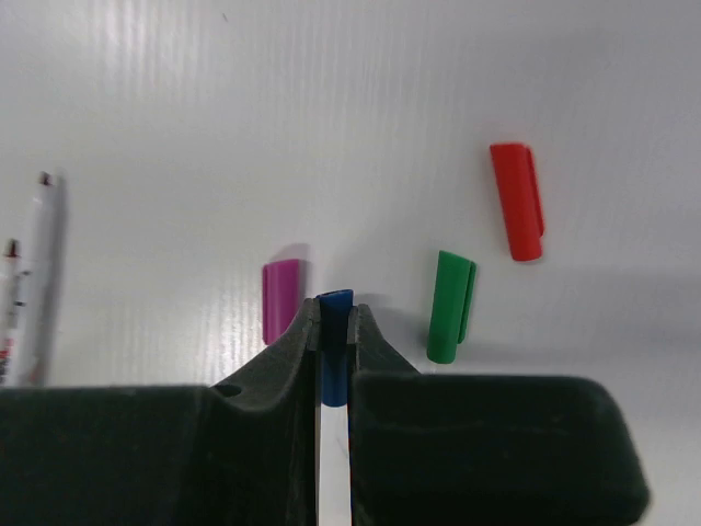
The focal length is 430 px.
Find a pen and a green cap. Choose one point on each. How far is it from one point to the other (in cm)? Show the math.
Pen: at (35, 265), depth ≈ 16.3 cm
Green cap: at (456, 273), depth ≈ 15.3 cm
Offset across the image ≈ 15.8 cm
Depth offset = 16.3 - 15.3 = 1.0 cm
Distance = sqrt(offset across the image^2 + depth offset^2) = sqrt(15.8^2 + 1.0^2) = 15.8 cm
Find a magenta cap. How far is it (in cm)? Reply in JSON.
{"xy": [280, 274], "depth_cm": 15.5}
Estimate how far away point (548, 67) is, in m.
0.145
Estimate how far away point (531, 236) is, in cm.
15.0
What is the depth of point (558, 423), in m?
0.031
